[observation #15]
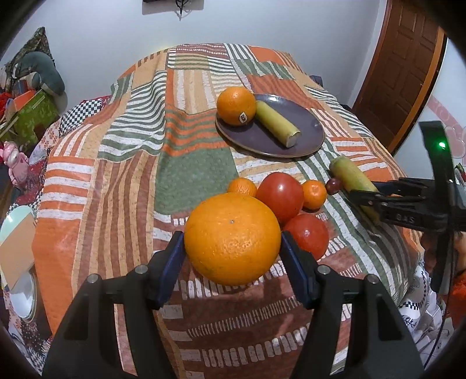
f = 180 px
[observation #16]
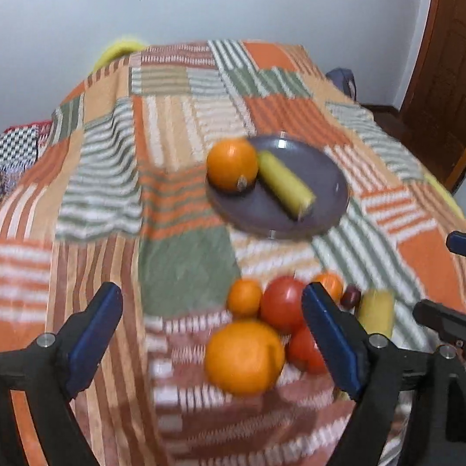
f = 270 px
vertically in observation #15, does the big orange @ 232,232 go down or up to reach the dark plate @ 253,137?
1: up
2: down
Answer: 1: up
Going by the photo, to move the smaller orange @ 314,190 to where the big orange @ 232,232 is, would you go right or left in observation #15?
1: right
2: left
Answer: 2: left
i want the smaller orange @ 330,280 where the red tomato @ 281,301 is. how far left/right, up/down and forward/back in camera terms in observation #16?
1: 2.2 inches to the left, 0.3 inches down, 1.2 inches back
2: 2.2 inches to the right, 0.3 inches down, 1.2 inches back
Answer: 1: 2.2 inches to the left, 0.3 inches down, 1.2 inches back
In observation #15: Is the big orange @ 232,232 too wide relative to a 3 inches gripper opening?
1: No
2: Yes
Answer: 1: No
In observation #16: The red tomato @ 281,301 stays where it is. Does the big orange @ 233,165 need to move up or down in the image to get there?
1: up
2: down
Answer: 2: down
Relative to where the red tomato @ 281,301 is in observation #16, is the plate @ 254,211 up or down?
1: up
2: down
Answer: 1: up
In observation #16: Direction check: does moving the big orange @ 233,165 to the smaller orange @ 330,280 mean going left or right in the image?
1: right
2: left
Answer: 1: right
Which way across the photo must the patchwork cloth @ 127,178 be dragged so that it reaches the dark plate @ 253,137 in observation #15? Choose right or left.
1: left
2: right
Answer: 2: right
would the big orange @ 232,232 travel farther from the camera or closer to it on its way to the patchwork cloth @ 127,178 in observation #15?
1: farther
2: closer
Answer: 1: farther
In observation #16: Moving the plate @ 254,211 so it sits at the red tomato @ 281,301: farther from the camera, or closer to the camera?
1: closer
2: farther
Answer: 1: closer
